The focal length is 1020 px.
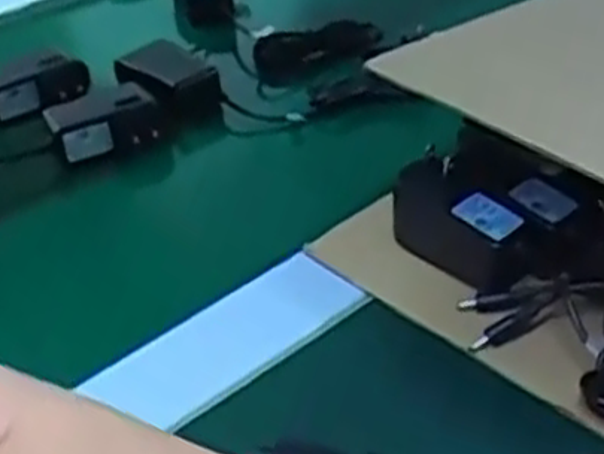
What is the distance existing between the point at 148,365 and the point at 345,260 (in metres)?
0.122

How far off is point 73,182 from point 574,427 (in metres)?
0.353

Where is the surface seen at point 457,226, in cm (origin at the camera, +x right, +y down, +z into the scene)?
(7.4, 0.0, 49.1)

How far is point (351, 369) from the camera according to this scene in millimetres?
480

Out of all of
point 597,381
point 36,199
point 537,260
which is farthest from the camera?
point 36,199

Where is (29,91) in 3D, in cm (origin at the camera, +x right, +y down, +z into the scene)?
(-18.5, -9.2, 69.1)

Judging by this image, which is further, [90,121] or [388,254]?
[90,121]

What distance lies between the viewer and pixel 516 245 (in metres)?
0.484

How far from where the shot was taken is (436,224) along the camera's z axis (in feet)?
1.646

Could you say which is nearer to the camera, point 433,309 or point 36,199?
point 433,309

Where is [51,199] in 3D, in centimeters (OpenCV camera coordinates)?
(-15.6, -1.7, 63.6)

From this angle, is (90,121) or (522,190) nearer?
(522,190)

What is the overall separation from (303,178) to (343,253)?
145 mm

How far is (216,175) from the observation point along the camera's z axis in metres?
0.702

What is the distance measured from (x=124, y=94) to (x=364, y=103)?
0.157 meters

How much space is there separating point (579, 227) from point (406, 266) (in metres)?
0.088

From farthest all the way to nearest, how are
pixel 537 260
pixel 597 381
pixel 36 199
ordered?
1. pixel 36 199
2. pixel 537 260
3. pixel 597 381

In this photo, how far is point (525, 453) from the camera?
0.443 meters

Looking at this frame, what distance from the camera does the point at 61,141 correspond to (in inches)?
24.86

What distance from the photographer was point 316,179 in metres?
0.683

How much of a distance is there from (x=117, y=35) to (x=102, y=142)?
327 mm

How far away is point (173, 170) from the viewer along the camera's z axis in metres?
0.708

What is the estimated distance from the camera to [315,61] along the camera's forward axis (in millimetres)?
754
